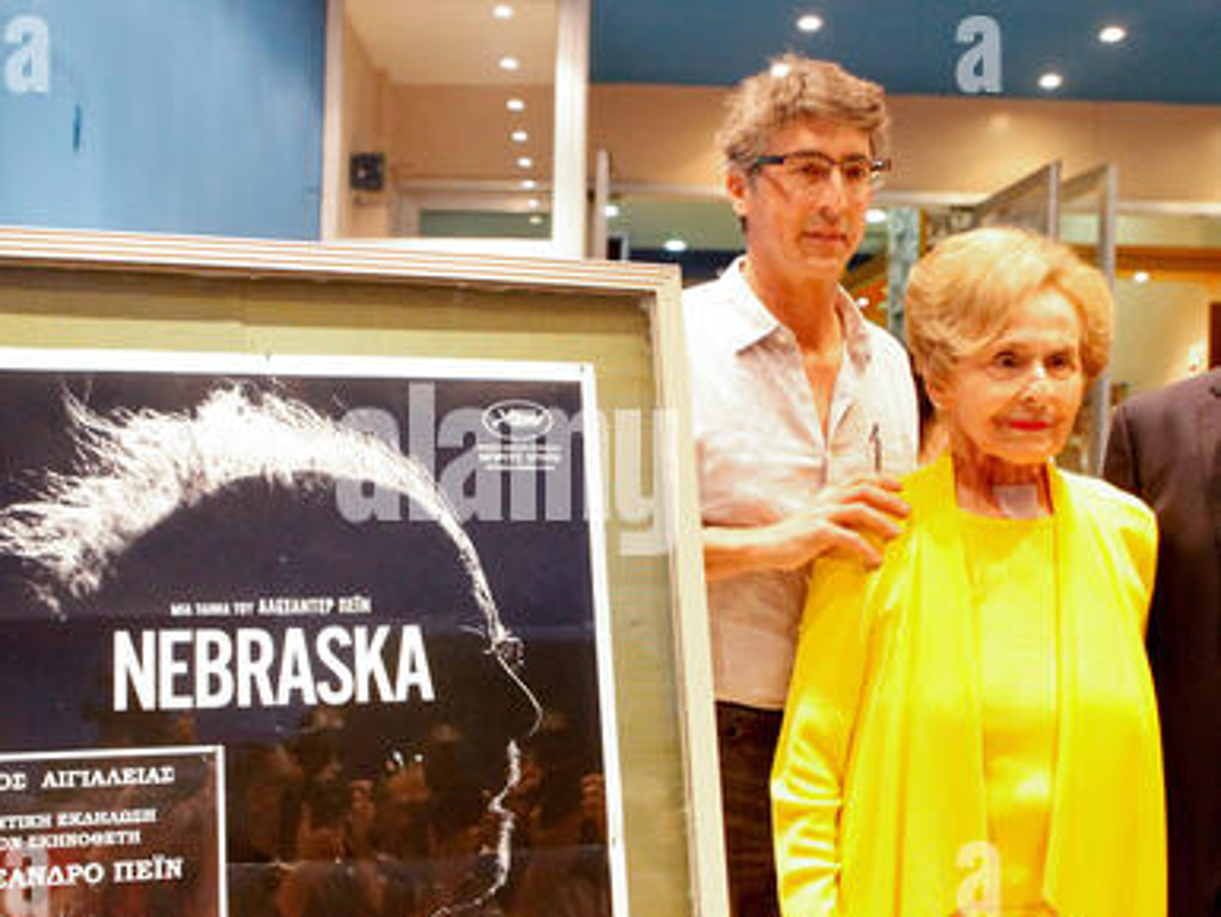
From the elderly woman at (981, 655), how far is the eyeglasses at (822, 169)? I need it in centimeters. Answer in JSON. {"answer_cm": 58.4}
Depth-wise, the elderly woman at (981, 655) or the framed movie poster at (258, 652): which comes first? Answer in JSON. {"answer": "framed movie poster"}
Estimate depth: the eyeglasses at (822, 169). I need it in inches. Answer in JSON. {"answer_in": 84.2}
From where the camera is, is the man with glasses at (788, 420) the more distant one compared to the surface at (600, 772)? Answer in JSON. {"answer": true}
